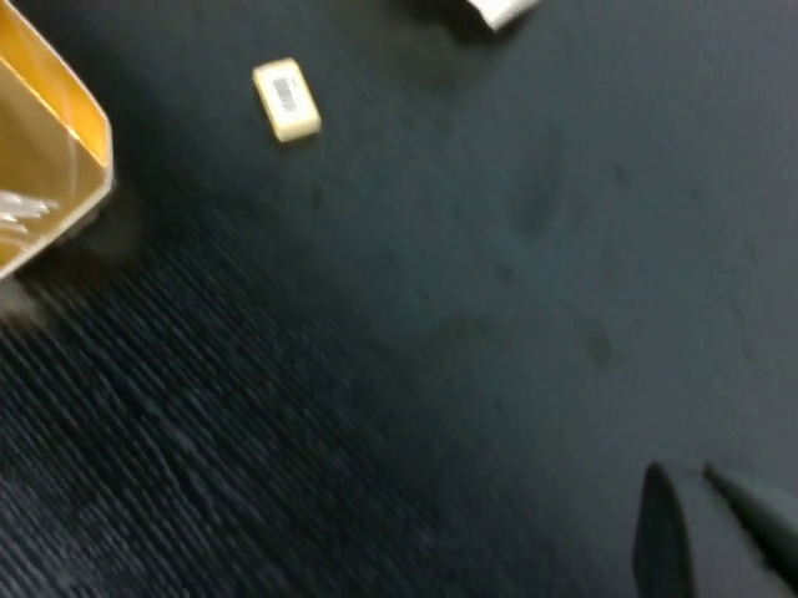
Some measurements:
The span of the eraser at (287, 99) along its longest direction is 43 millimeters.
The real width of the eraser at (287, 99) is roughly 25 millimeters.
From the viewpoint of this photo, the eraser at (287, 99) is 395 millimeters away.
